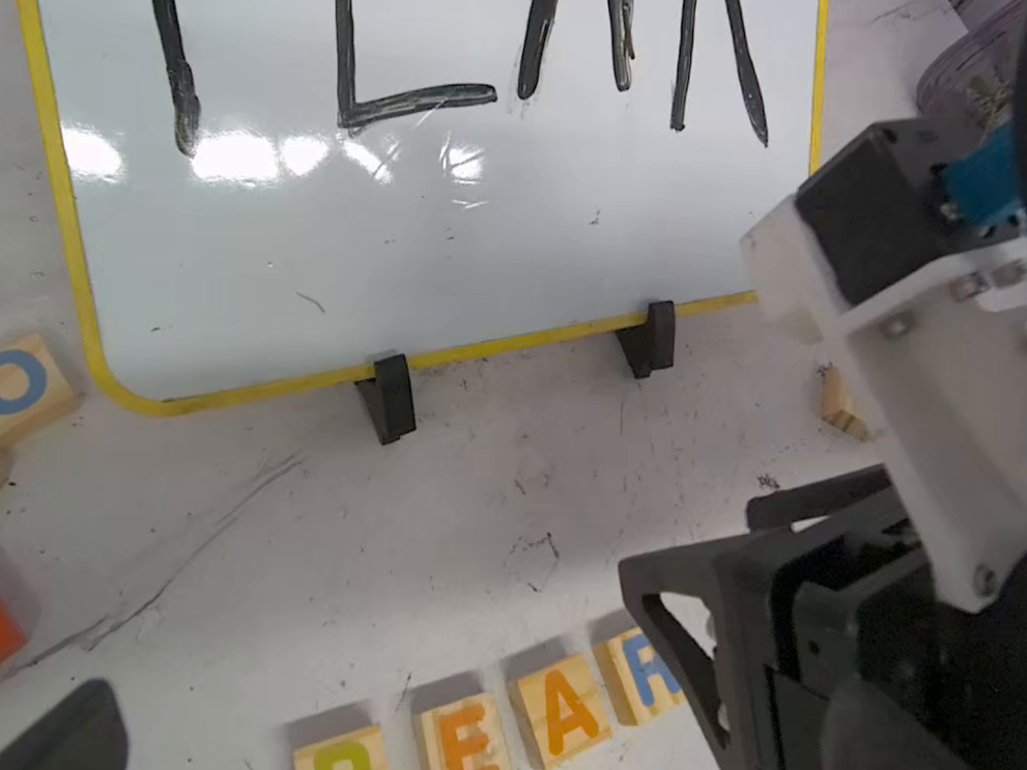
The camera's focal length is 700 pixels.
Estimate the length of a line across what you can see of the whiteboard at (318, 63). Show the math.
Actual size ≈ 34.1 cm
Edges: (32, 63), (814, 63)
Apparent size = 814 − 32 = 782 px
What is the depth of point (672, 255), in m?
0.343
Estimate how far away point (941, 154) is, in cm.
14.7
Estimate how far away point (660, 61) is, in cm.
32.0
